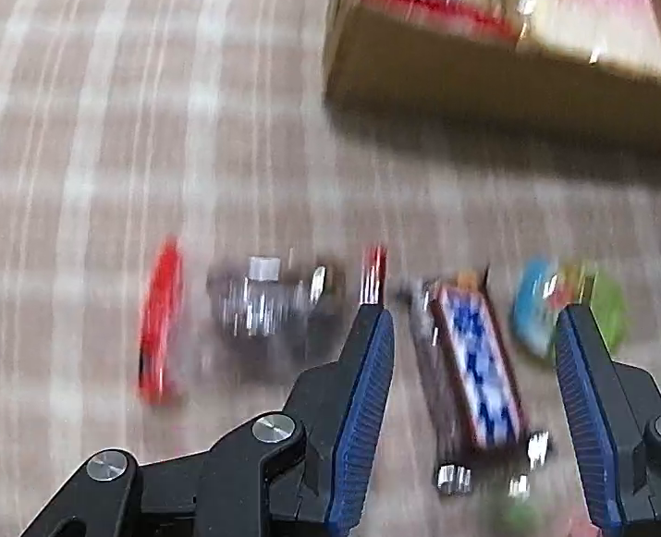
depth of the spot at pixel 589,22
No need to be exact.
219 millimetres.
depth of the spot at pixel 629,520
No need to be exact.
63 millimetres.
depth of the spot at pixel 620,115
No need to be exact.
211 millimetres.
depth of the spot at pixel 202,230
No need to be exact.
206 millimetres.
depth of the spot at pixel 171,471
No need to be exact.
83 millimetres.
